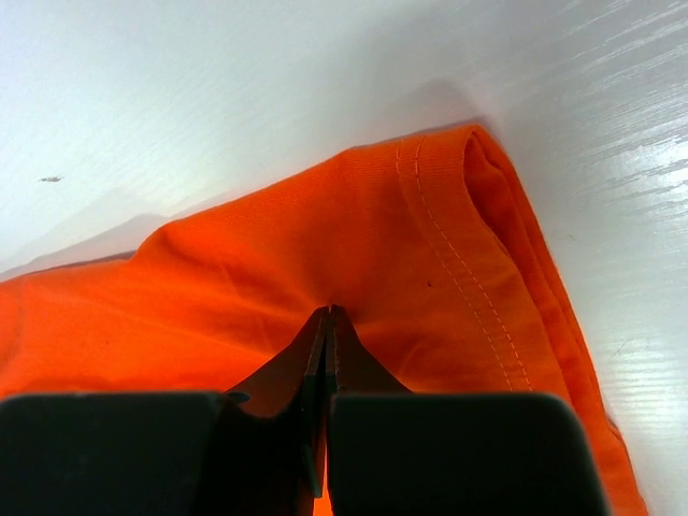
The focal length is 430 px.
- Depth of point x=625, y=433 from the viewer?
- 147 mm
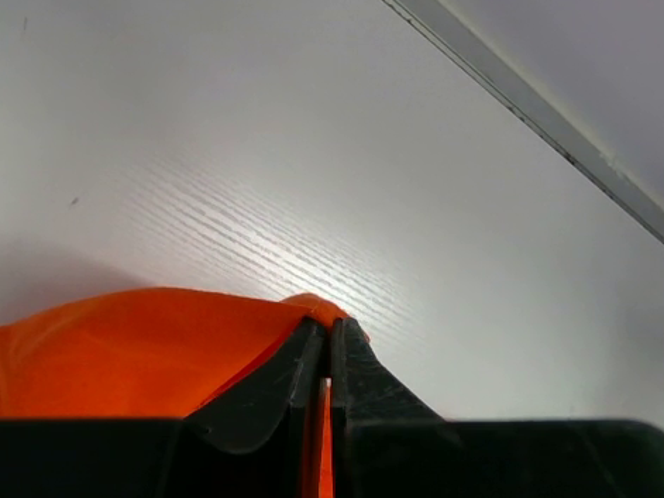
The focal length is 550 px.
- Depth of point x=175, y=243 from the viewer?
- 293 mm
